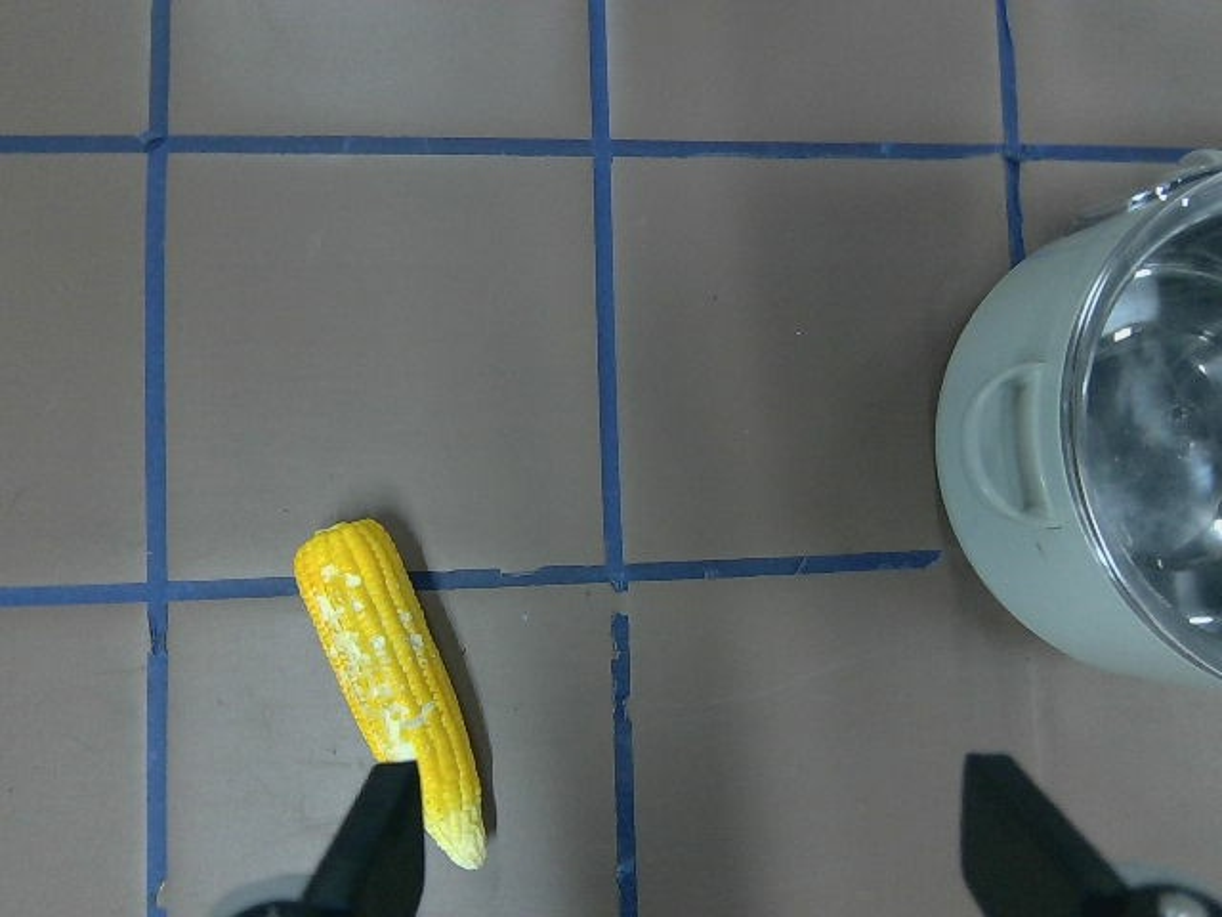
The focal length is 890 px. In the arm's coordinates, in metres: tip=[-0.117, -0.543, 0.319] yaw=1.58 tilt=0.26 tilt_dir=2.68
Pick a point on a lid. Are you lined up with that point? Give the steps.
Lid: pixel (1142, 373)
Going straight down, the gripper lands at: (576, 638)
Error right in the image: about 0.306 m
Error up in the image: about 0.135 m
Image right, in the arm's axes = (cos(yaw), sin(yaw)) = (cos(1.58), sin(1.58)) = (-0.009, 1.000)
Image up, in the arm's axes = (-sin(yaw), cos(yaw)) = (-1.000, -0.009)
Move = error right * image right + error up * image up = 0.306 * (-0.009, 1.000) + 0.135 * (-1.000, -0.009) = (-0.138, 0.305) m
Target = tip + move = (-0.117, -0.543) + (-0.138, 0.305) = (-0.255, -0.238) m
Length of the move = sqrt((-0.138)^2 + 0.305^2) = 0.335 m
Lined up (within 0.02 m)? 0.335 >= 0.02, so no
